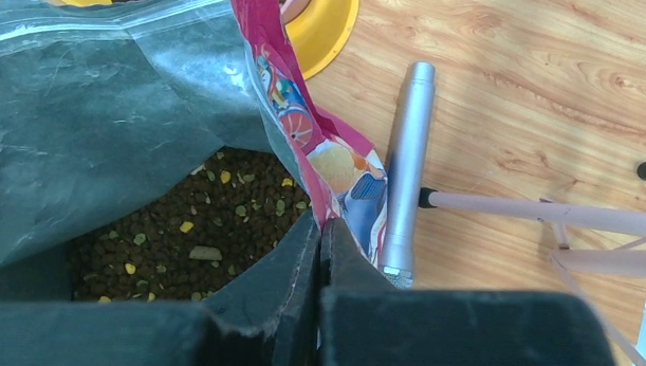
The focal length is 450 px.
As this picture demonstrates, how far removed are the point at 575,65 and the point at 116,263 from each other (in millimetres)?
476

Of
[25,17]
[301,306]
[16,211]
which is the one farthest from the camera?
[16,211]

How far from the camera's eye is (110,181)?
287 mm

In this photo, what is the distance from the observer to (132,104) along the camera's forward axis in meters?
0.229

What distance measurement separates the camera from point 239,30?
0.553ft

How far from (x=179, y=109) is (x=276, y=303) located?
0.181 metres

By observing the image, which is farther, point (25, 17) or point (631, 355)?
point (631, 355)

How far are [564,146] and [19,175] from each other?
460 mm

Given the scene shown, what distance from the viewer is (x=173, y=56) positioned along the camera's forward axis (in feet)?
0.629

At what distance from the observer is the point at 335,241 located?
0.383 ft

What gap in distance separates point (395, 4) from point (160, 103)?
0.324m

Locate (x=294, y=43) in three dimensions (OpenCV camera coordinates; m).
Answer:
(-0.026, -0.131, 0.425)

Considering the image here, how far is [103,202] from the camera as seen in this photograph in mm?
302

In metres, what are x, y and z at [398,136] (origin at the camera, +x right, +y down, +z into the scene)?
(0.072, -0.044, 0.432)

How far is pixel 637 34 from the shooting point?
0.472 m

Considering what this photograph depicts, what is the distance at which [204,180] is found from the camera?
336 mm

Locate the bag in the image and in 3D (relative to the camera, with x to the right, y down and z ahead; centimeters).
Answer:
[45, 107], at (-13.1, -3.6, 21.7)

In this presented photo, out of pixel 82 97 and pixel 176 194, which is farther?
pixel 176 194
